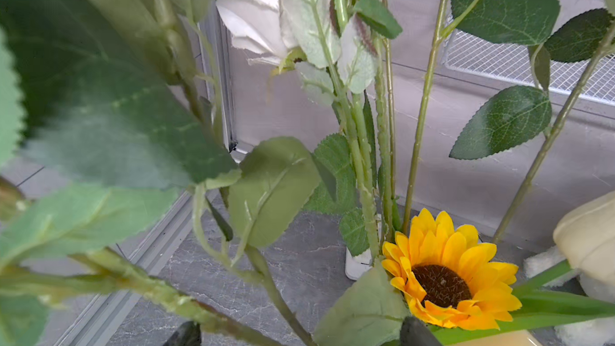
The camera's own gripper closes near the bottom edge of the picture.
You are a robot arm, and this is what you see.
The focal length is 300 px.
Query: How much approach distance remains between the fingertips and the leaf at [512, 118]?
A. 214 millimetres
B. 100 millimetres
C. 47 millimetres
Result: B
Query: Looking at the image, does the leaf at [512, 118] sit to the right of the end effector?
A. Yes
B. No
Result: A
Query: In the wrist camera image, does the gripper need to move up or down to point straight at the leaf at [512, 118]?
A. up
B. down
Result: A
